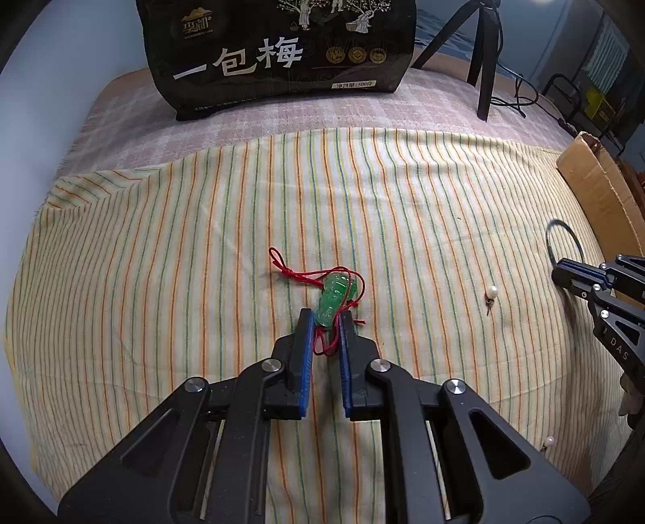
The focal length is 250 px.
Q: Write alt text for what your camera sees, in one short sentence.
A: Black gripper jaws meet at a green pendant on a red cord, above a striped cloth.
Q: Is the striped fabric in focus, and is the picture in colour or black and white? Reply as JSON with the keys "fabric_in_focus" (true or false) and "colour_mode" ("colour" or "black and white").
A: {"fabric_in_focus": true, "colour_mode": "colour"}
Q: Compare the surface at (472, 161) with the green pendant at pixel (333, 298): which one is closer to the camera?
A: green pendant at pixel (333, 298)
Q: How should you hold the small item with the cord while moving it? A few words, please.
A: Gently but securely, without snagging the cord.
